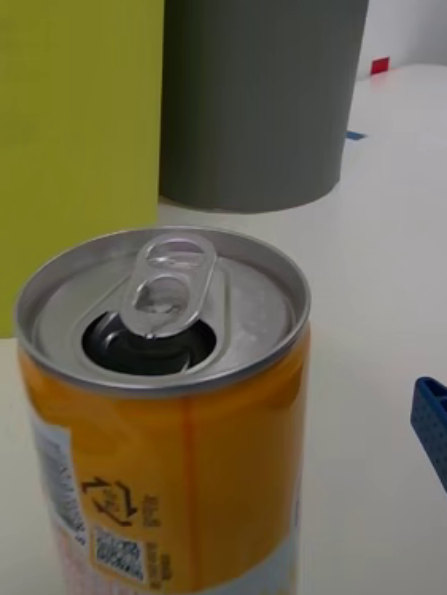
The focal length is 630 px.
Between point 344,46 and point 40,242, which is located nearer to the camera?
point 40,242

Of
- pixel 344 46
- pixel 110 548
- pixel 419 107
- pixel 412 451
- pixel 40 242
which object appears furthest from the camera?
pixel 419 107

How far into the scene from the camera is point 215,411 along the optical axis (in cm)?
9.4

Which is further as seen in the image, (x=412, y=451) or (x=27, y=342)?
(x=412, y=451)

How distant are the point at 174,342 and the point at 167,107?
0.35 metres

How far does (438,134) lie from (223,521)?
55.8cm

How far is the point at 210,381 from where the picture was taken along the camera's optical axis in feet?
0.30

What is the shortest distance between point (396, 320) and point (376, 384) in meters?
0.05

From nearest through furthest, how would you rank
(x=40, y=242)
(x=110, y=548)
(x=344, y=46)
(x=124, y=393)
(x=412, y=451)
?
(x=124, y=393) < (x=110, y=548) < (x=412, y=451) < (x=40, y=242) < (x=344, y=46)

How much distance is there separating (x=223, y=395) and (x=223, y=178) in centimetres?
36.0

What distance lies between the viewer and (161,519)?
10.4cm

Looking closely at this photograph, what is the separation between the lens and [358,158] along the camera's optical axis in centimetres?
53.9

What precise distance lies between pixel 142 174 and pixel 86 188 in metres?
0.04

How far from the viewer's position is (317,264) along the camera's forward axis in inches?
15.31

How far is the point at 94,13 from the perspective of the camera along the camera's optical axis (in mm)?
256

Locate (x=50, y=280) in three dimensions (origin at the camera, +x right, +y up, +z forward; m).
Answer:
(-0.033, 0.003, 0.118)

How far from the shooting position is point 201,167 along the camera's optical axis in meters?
0.44

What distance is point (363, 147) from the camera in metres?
0.57

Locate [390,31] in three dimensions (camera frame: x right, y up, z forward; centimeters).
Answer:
(21.2, 33.8, 77.0)

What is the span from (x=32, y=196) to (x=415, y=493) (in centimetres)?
20.4

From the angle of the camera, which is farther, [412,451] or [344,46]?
[344,46]

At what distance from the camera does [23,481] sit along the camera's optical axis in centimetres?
24.9

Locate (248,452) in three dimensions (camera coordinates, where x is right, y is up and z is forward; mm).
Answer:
(4, -24, 101)
